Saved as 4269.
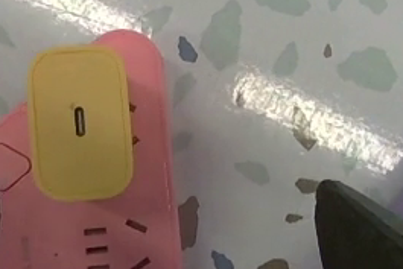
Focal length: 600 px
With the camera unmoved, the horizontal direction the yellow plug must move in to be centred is right.
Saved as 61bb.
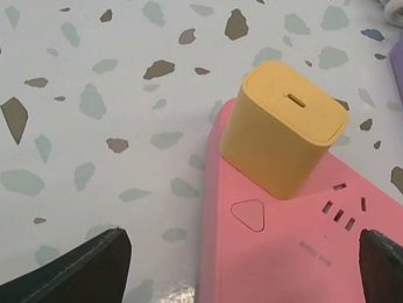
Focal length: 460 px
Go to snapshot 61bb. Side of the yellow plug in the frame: right.
